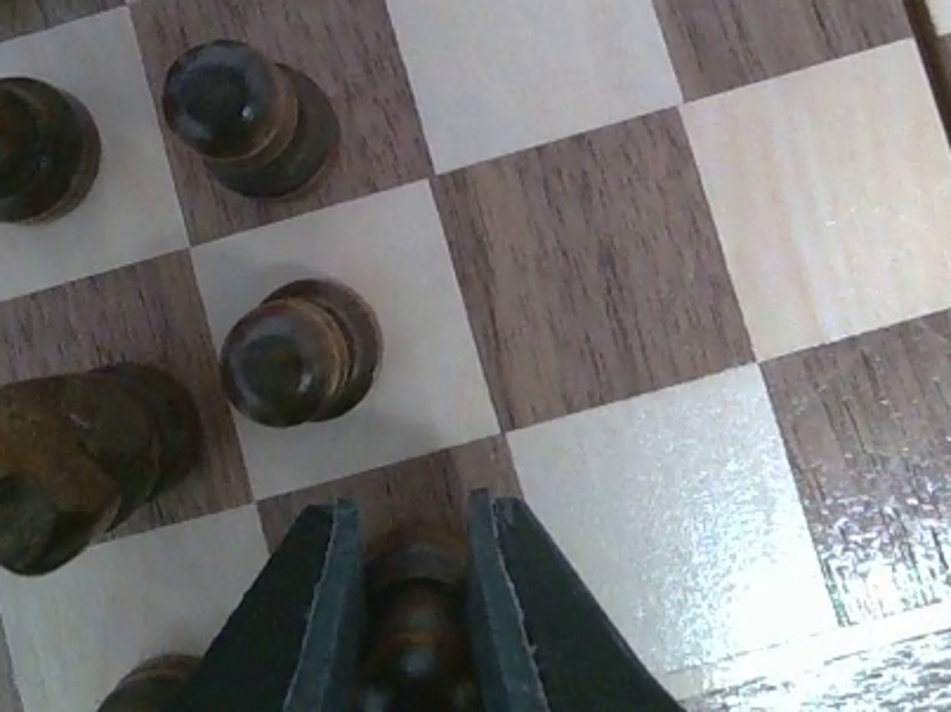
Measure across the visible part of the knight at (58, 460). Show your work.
True size ≈ 1.6 cm
Edge pixels: (4, 384), (107, 530)
Size in the image = √((107 − 4)² + (530 − 384)²) = 179 px
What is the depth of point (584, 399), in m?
0.105
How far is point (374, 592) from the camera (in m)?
0.094
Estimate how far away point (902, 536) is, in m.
0.102
